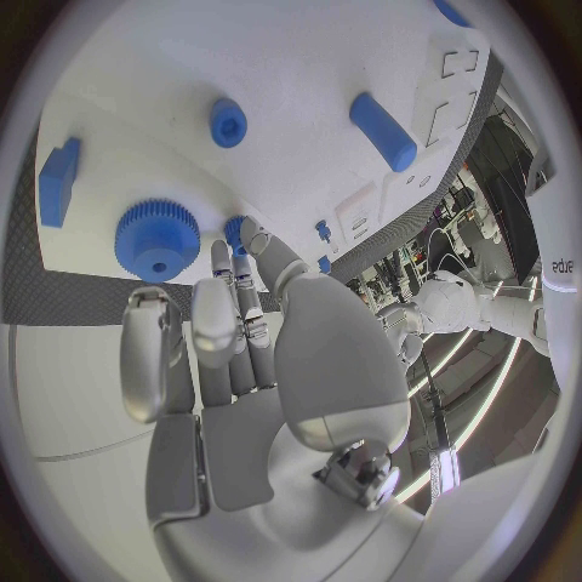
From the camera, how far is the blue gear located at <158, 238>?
about 7.8 cm

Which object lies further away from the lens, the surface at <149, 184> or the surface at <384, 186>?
the surface at <384, 186>

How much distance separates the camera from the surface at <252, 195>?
about 11.0 cm

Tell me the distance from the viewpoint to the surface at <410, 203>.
about 23.1 cm

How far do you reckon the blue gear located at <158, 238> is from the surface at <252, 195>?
about 6.8 cm

